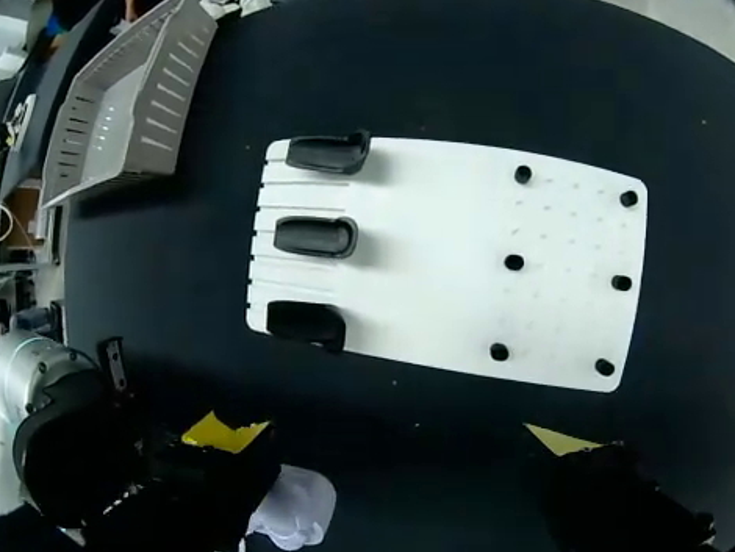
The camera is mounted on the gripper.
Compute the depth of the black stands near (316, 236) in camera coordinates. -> Roughly 215 mm
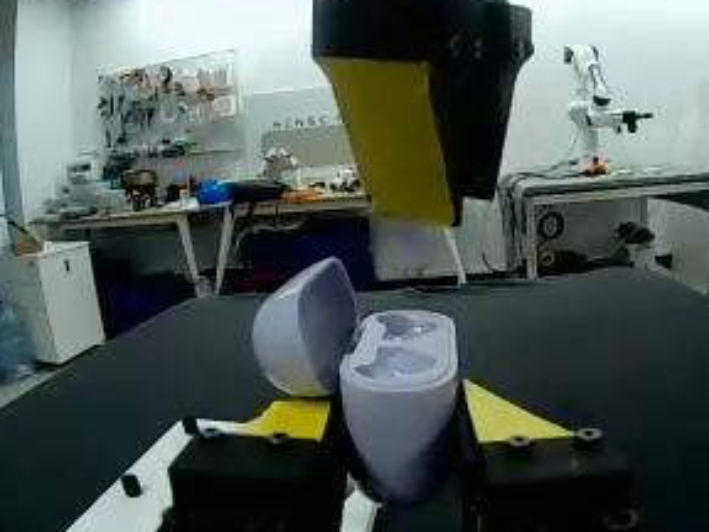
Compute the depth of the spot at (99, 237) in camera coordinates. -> Roughly 3316 mm
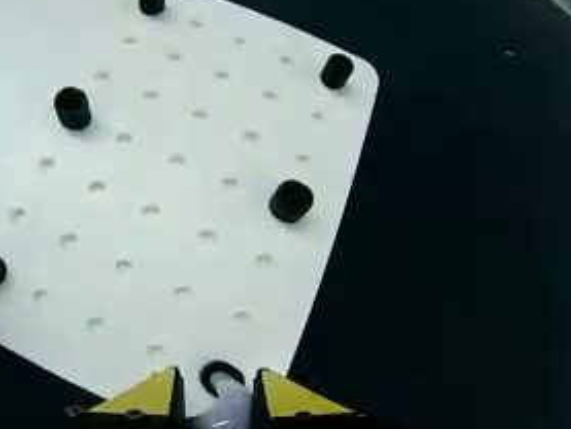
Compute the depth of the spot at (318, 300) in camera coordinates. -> Roughly 149 mm
